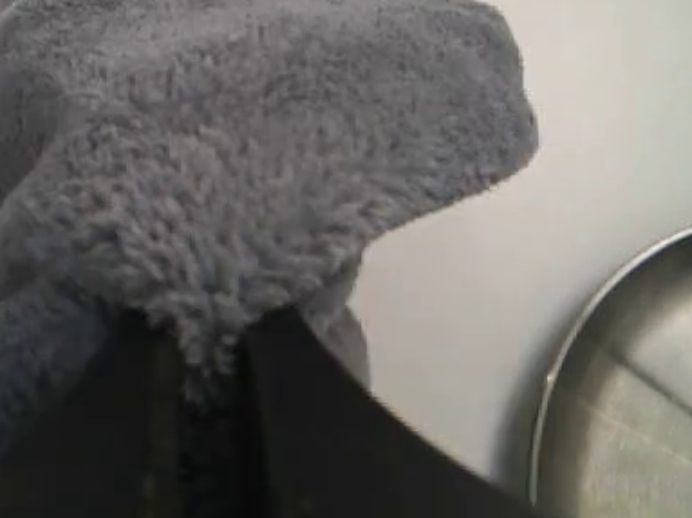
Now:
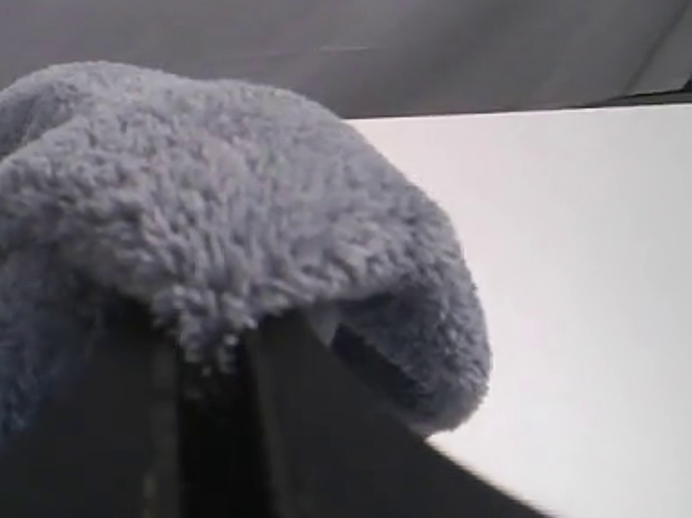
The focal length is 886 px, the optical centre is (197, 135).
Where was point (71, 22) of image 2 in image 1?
out of view
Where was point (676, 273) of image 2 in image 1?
out of view
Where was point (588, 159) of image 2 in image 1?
out of view
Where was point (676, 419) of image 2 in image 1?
out of view
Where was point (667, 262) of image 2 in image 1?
out of view
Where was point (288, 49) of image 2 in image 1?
out of view
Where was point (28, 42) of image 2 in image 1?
out of view
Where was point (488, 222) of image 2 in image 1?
out of view
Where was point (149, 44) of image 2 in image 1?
out of view
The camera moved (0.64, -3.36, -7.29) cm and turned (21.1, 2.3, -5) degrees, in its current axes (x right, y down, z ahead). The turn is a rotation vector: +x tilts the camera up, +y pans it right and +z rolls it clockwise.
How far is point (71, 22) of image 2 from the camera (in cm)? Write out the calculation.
Same point in image 1: out of view, so can't triangulate
Depth ~ 122.5 cm
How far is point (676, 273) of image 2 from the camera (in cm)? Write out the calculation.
Same point in image 1: out of view, so can't triangulate
Depth ~ 59.9 cm
